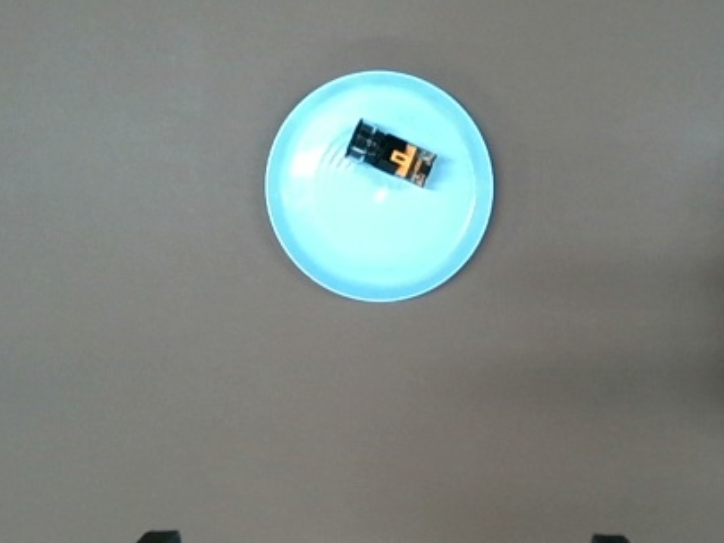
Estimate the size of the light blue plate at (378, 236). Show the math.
True span ≈ 18.5 cm
Edge pixels: (378, 72), (378, 300)
Span in pixels = 300 - 72 = 228 px
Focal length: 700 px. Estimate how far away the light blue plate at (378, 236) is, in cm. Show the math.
Depth = focal length · true span / span in pixels = 700 · 18.5 / 228 = 56.8 cm
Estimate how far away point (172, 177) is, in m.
0.58
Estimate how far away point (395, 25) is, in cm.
56.1
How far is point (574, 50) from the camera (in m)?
0.57
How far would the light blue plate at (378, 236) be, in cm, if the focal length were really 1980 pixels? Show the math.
Depth = focal length · true span / span in pixels = 1980 · 18.5 / 228 = 160.7 cm
